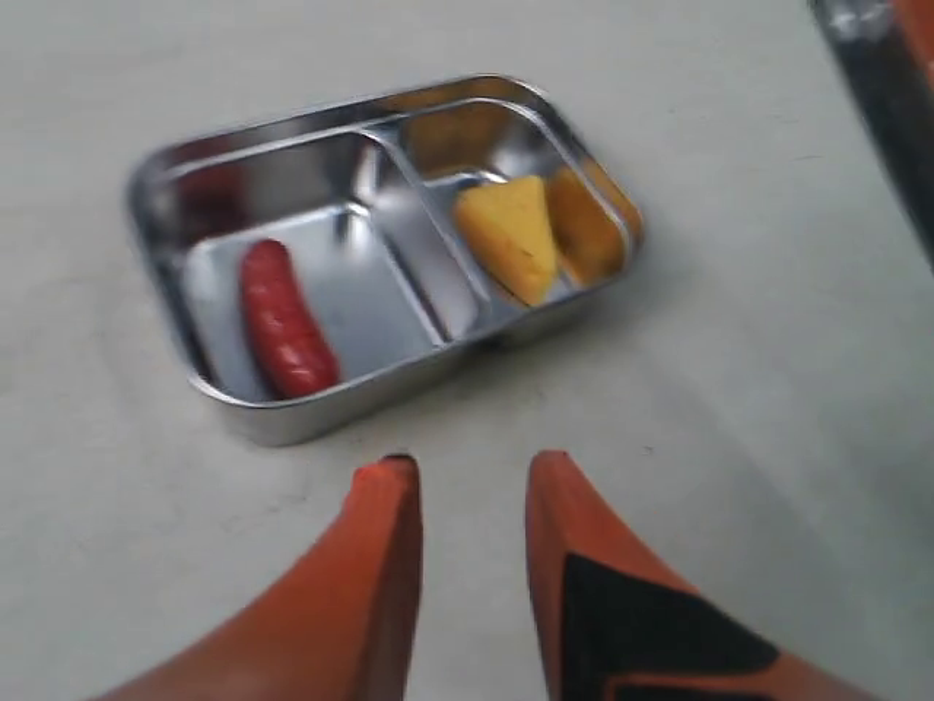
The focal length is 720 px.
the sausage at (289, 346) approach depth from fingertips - 7.3 in.
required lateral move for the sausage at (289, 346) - Left.
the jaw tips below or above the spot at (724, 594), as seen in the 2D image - Above.
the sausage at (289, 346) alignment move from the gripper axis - 3.1 in left, 1.9 in down.
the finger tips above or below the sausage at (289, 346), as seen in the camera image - Below.
